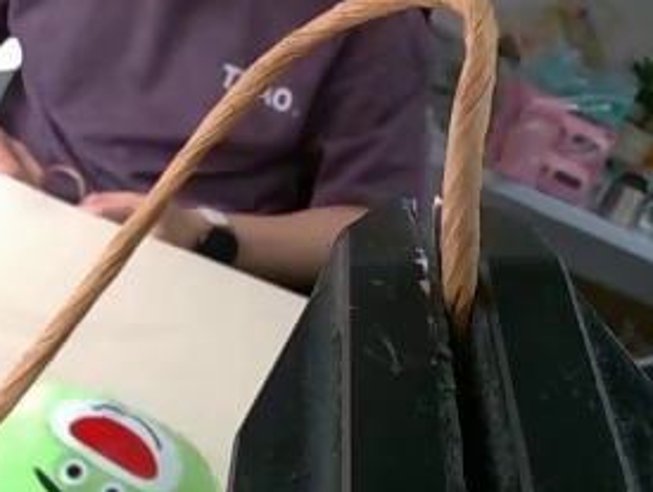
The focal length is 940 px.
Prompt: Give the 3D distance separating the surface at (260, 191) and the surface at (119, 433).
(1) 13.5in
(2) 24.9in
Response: 2

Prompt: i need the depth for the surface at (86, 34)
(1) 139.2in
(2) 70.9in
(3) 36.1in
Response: 3

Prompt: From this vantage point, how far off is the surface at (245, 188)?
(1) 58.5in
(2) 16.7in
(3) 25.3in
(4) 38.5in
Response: 4

